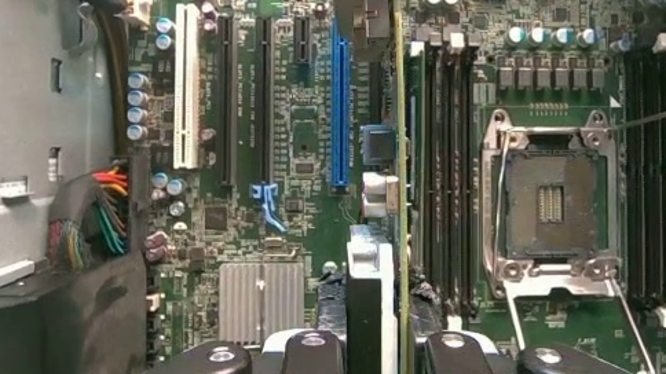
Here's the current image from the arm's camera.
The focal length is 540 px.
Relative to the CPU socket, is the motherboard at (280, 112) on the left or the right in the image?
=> left
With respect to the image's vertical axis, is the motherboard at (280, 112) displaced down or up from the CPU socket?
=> up
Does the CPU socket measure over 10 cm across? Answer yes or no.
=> no
